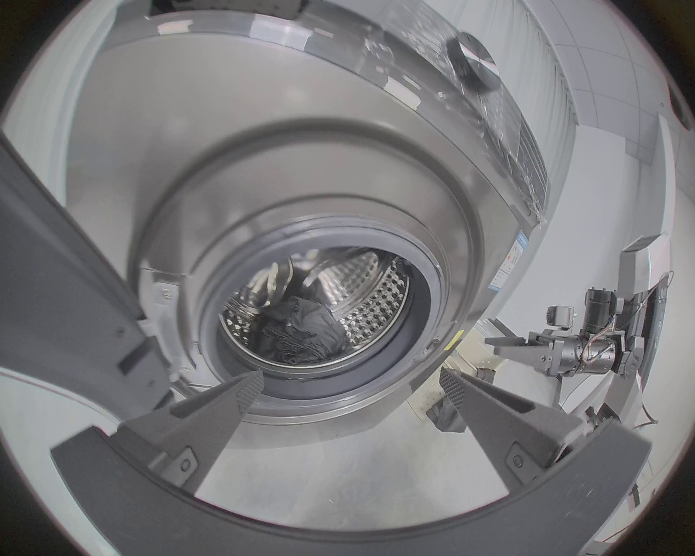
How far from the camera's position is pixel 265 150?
10.2 centimetres

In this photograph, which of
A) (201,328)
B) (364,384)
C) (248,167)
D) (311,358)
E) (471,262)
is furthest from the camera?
(311,358)

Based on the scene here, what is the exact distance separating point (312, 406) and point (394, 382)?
0.173 m

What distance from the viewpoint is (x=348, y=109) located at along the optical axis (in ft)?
0.307

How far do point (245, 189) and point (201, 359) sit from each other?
18.8cm

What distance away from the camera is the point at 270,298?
50.2 centimetres

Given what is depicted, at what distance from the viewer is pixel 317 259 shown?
47.6 centimetres

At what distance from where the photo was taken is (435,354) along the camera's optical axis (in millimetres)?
337

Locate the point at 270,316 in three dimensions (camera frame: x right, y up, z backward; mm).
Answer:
(-207, -107, -483)

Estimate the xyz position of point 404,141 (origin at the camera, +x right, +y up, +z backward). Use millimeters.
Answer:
(42, 100, -116)

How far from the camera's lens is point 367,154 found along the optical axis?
0.125 meters

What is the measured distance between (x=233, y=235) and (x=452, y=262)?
0.239m

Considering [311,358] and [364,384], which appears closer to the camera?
[364,384]

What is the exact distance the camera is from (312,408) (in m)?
0.311

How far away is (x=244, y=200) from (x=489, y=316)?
2649 millimetres

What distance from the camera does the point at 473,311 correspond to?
296mm

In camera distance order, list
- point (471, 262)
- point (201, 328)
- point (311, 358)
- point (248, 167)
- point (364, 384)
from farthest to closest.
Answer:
point (311, 358) → point (364, 384) → point (471, 262) → point (201, 328) → point (248, 167)

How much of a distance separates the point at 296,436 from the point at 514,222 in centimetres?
61.6

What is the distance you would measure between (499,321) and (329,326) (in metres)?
2.500

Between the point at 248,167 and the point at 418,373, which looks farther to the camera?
the point at 418,373

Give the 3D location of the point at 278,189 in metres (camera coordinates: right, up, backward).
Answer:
(-0.048, 0.062, -0.120)

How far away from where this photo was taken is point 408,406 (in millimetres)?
681

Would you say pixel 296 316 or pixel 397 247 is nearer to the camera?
pixel 397 247
